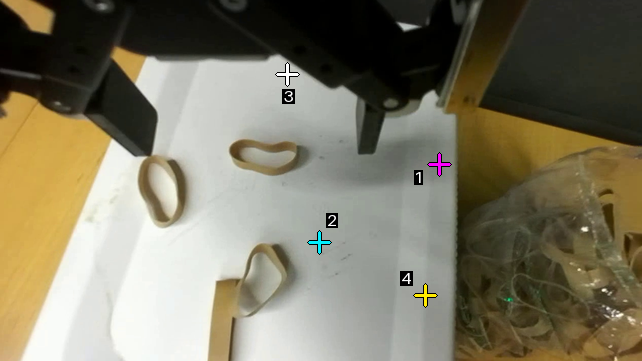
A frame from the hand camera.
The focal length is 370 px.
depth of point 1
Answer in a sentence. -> Seen from the camera, point 1 lies at a depth of 30.2 centimetres.
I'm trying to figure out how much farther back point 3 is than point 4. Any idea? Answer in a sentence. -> The depth of point 3 exceeds that of point 4 by 6.4 centimetres.
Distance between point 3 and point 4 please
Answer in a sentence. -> Taking depth into account, point 3 and point 4 are 21.2 centimetres apart.
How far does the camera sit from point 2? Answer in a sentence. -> The z-distance from the camera to point 2 is 27.4 centimetres.
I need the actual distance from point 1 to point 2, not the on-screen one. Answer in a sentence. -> The Euclidean distance from point 1 to point 2 measures 11.7 centimetres.
